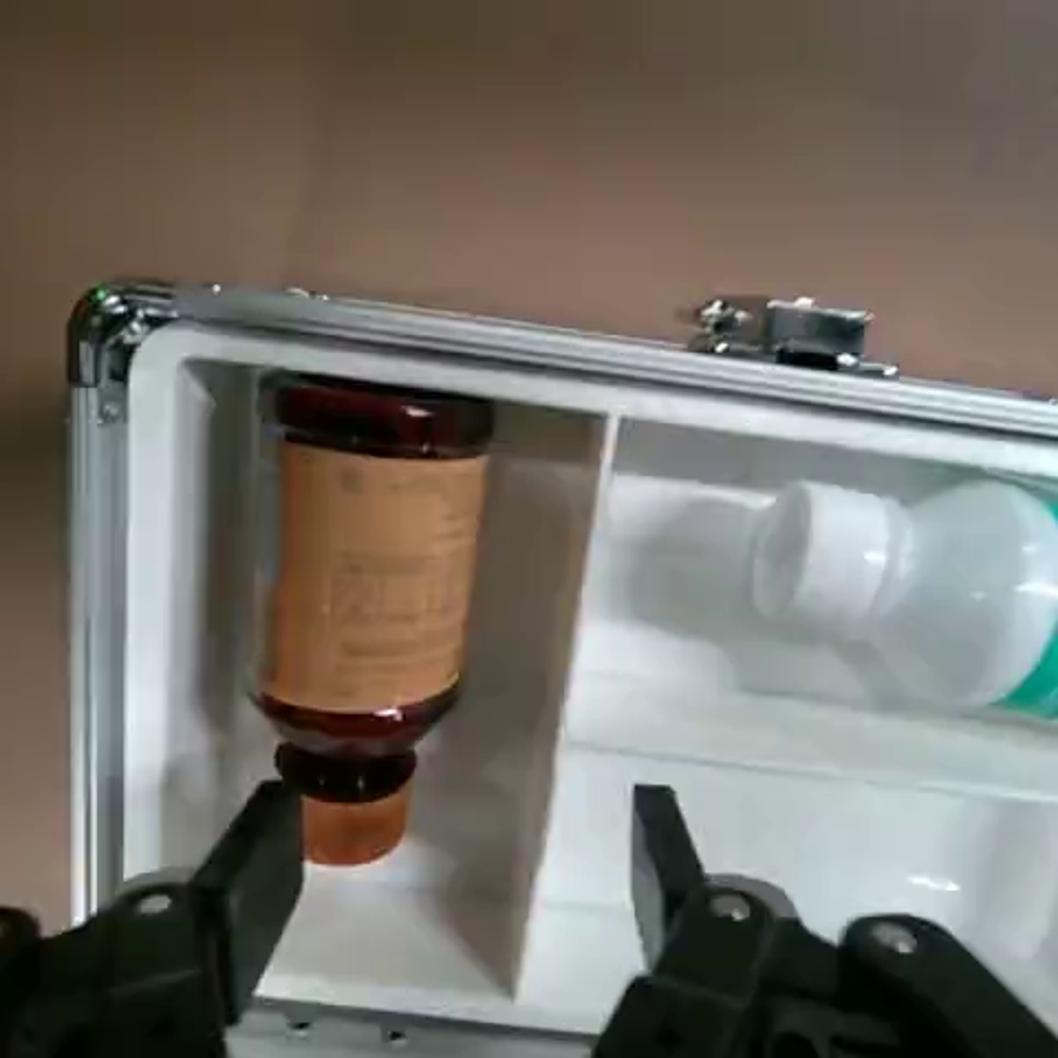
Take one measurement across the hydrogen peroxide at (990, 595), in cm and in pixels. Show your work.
True size ≈ 4.4 cm
Endpoints: (969, 711), (1012, 483)
Size in the image = √((1012 − 969)² + (711 − 483)²) = 232 px
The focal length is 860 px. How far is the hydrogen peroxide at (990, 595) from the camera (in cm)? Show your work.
Distance = focal length × true size ÷ size in the image = 860 × 4.4 ÷ 232 = 16.3 cm
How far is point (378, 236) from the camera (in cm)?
25.3
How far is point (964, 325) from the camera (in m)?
0.258
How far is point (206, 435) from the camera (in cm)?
16.3
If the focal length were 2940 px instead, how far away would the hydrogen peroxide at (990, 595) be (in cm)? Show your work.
Distance = focal length × true size ÷ size in the image = 2940 × 4.4 ÷ 232 = 55.8 cm
